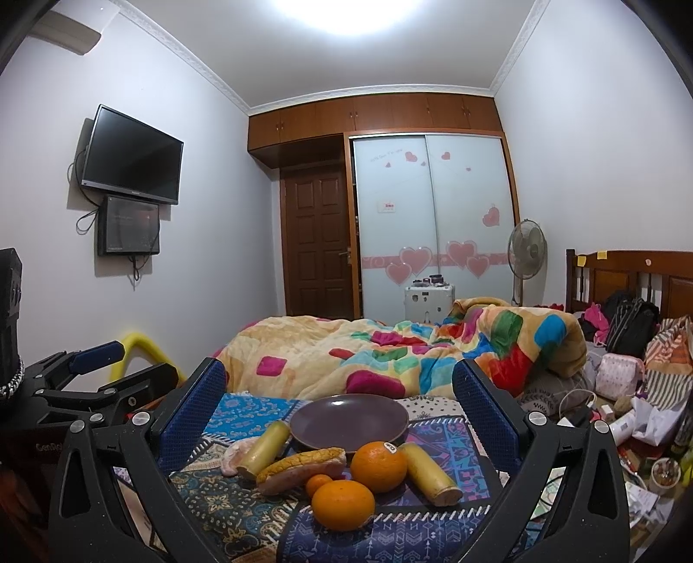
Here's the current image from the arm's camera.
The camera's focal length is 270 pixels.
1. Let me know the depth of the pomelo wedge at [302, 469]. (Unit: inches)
Roughly 9.8 in.
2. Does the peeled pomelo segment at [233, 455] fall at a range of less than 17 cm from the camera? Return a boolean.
False
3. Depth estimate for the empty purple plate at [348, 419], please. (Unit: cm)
Roughly 42.7 cm.
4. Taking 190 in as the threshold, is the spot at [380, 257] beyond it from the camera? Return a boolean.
False
